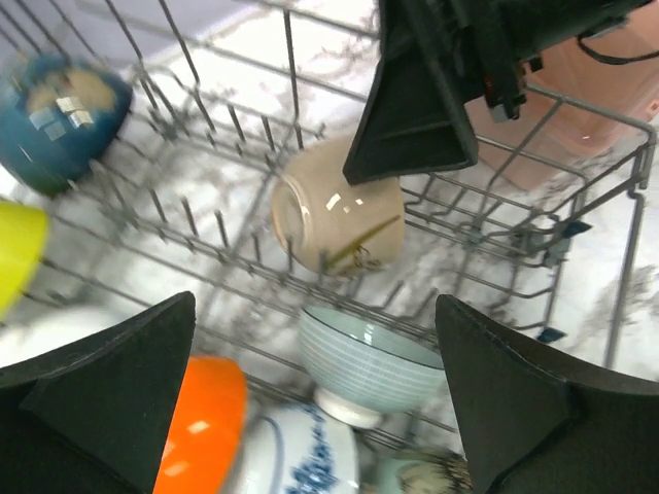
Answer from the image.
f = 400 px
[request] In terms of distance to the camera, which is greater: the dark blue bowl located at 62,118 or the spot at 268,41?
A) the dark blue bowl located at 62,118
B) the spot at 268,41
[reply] B) the spot at 268,41
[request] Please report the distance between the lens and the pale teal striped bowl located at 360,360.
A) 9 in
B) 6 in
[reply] A) 9 in
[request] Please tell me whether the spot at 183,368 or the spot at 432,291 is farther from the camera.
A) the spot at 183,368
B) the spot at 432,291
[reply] B) the spot at 432,291
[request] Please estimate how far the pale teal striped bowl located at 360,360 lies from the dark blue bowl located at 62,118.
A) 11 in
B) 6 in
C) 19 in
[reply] A) 11 in
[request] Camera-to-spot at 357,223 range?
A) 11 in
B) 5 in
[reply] A) 11 in
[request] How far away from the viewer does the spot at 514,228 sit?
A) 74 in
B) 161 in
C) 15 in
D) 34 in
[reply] C) 15 in
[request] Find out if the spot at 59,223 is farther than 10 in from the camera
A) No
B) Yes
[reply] B) Yes
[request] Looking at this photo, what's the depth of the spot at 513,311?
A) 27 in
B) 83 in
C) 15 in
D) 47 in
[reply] C) 15 in
